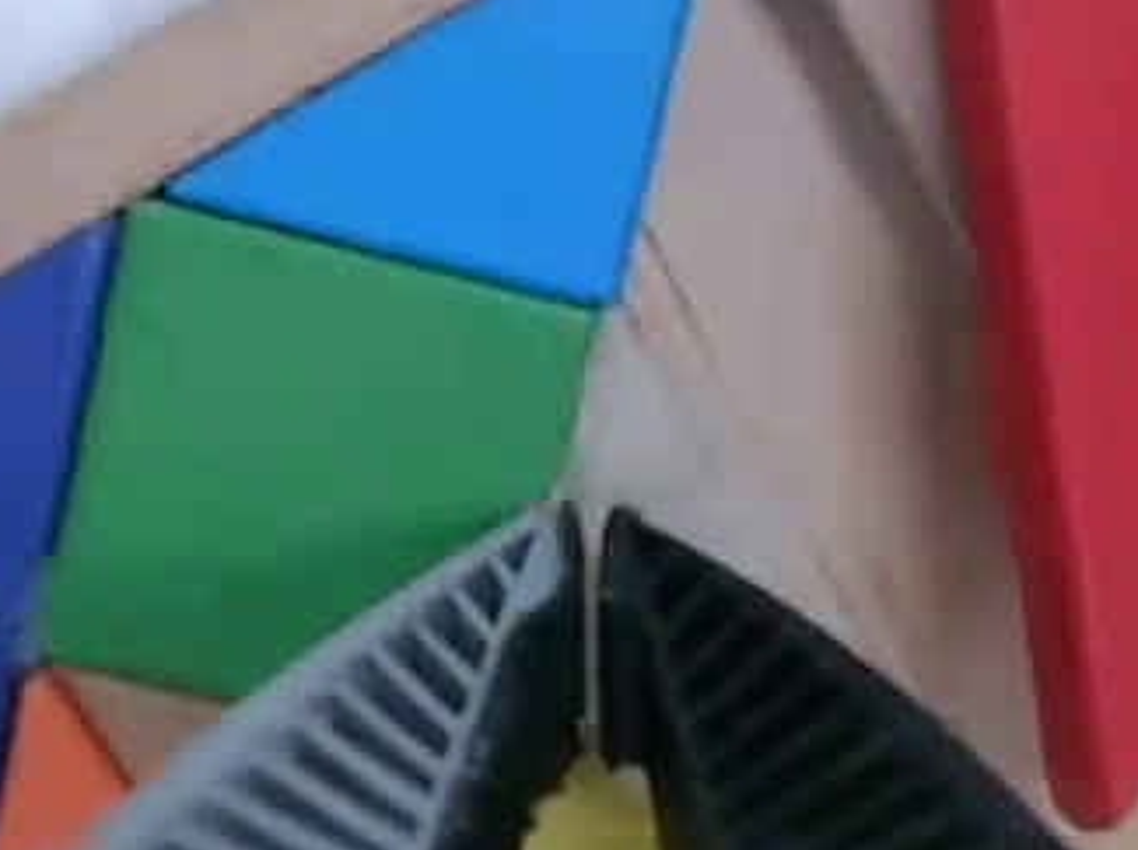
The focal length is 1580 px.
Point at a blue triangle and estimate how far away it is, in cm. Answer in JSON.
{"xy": [484, 152], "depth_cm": 11.8}
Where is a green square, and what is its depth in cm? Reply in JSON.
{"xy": [313, 414], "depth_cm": 11.8}
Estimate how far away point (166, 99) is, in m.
0.12
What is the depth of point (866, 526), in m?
0.13
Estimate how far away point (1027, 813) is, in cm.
9.4
